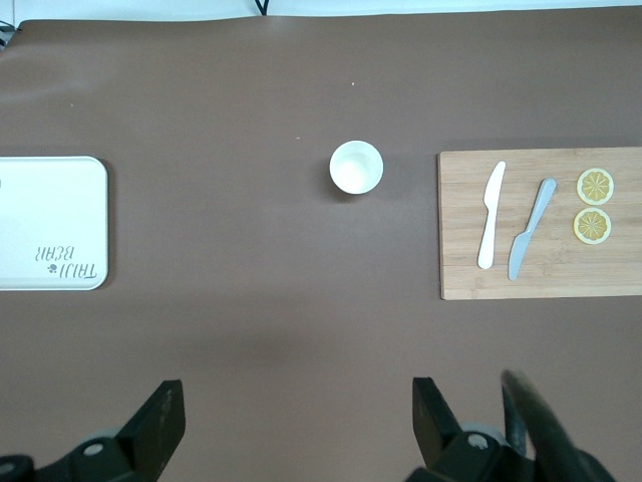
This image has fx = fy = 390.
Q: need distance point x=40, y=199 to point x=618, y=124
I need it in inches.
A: 37.9in
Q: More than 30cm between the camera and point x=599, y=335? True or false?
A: True
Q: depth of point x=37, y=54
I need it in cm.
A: 64.5cm
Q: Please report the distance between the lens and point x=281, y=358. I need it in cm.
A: 63.7cm
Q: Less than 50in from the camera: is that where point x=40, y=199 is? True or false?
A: True
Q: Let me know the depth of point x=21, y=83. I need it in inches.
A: 25.4in
